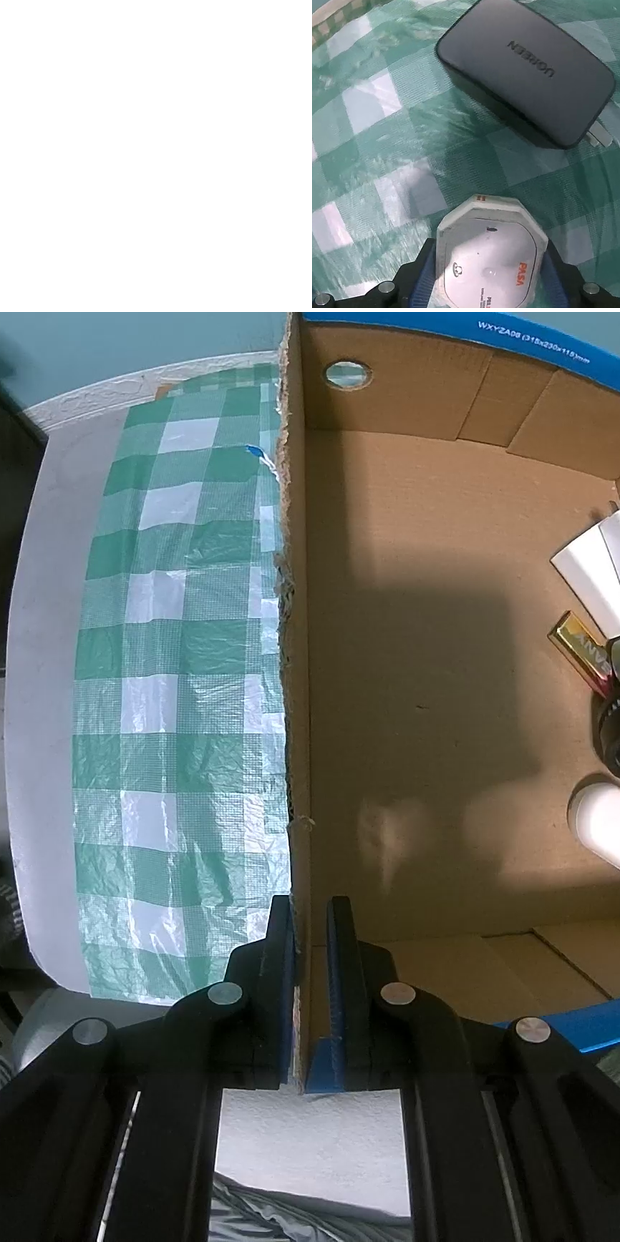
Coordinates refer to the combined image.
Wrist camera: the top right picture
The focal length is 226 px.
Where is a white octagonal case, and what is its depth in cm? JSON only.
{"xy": [492, 262], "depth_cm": 10.3}
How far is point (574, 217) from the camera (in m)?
0.120
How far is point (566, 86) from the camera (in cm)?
7.3
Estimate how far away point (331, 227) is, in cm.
12.4
